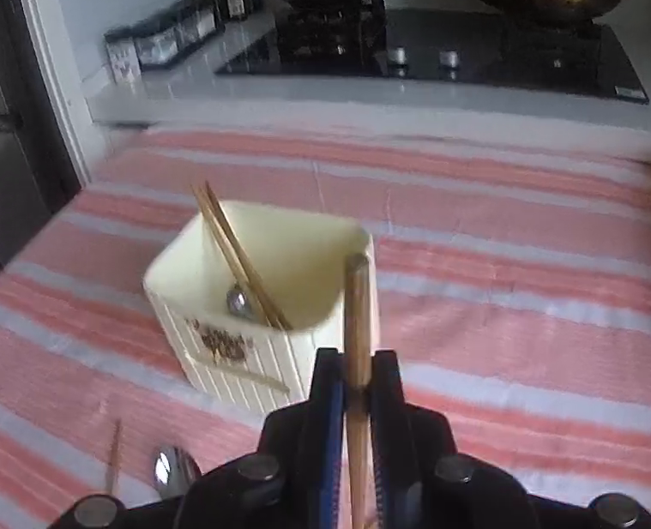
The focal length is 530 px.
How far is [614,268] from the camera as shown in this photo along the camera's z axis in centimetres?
50.6

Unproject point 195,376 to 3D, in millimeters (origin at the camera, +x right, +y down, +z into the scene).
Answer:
(-114, 99, 447)

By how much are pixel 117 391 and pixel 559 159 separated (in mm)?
625

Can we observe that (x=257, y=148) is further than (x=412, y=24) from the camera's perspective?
No

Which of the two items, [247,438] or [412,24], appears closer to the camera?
[247,438]

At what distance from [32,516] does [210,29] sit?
3.415 ft

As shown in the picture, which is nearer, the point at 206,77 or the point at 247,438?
the point at 247,438

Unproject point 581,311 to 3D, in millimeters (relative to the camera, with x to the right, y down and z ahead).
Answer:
(248, 50, 471)

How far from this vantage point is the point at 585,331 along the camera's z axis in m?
0.45

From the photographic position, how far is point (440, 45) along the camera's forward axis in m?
0.90

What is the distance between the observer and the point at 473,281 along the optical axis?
1.721 ft

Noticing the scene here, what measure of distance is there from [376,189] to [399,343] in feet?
0.84

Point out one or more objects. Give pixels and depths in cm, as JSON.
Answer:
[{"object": "loose spoon", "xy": [171, 467], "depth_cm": 38.8}, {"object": "cream utensil holder", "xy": [260, 343], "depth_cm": 36.2}, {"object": "loose chopstick", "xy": [114, 454], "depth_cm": 41.9}, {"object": "striped cloth", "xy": [534, 300], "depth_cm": 49.0}]

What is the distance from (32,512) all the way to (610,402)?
510 millimetres

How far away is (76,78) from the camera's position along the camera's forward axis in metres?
0.87

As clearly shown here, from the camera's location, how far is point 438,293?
520 millimetres

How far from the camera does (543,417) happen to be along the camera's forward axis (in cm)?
39.8

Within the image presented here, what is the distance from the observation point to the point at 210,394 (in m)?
0.46
